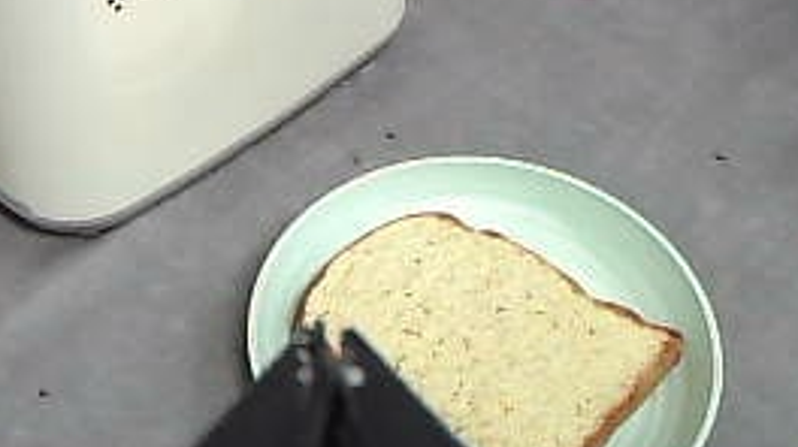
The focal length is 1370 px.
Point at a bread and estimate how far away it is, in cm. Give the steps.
Location: (530, 366)
Endpoints: (370, 233), (616, 428)
Size in pixels = √((616 − 370)² + (428 − 233)²) = 314 px
Real size ≈ 14.1 cm
Depth = focal length × real size / size in pixels = 1370 × 14.1 / 314 = 61.5 cm
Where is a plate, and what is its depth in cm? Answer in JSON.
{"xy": [584, 231], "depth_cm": 63.6}
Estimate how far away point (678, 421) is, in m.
0.572
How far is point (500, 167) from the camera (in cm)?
65.0
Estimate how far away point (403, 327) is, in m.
0.599
